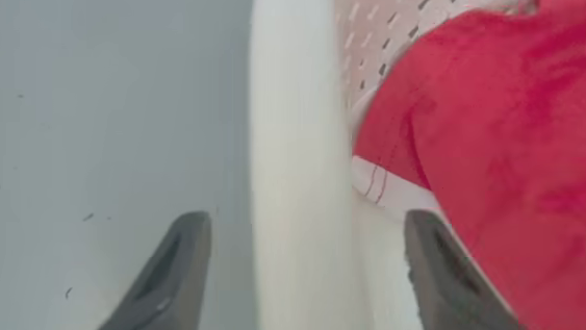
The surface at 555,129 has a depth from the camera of 7 in.
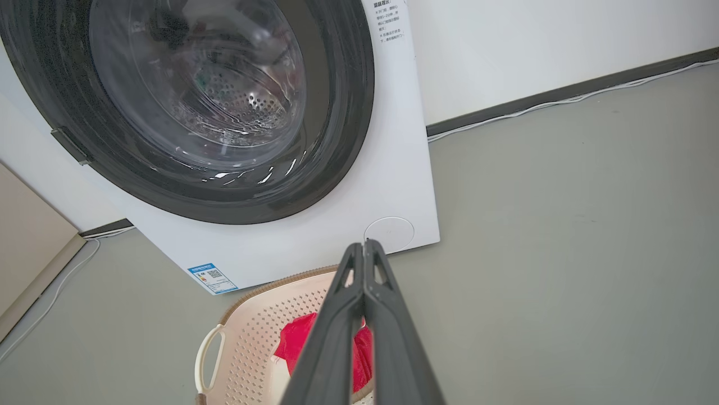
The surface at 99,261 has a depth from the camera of 44 in.
